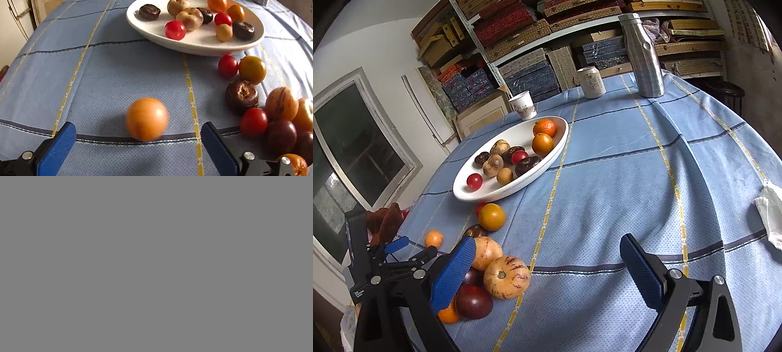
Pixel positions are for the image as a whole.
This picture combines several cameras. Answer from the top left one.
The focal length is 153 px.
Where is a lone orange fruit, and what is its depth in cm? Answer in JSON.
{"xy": [147, 122], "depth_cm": 12.1}
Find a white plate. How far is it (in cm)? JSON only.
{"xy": [199, 45], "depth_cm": 15.9}
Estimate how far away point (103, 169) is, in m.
0.12
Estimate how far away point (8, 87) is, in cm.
21.3
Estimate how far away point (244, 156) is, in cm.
6.0
